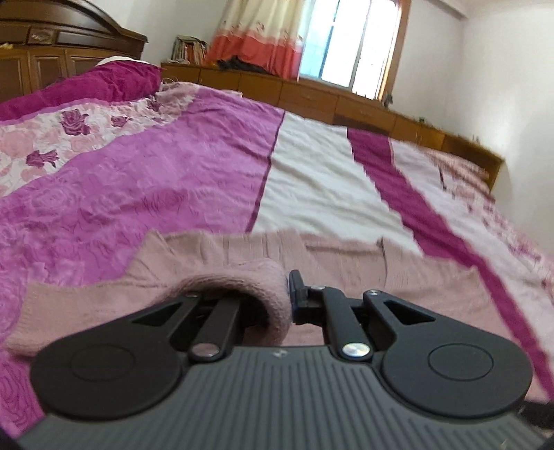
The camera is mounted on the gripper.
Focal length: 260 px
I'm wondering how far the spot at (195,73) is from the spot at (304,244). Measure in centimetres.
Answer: About 238 cm
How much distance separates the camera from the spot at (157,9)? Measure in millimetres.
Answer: About 1529 mm
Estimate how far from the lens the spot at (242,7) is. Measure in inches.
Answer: About 79 in
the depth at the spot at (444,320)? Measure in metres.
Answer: About 0.06 m
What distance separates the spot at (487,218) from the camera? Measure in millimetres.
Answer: About 661 mm
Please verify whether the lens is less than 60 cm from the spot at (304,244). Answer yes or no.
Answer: Yes
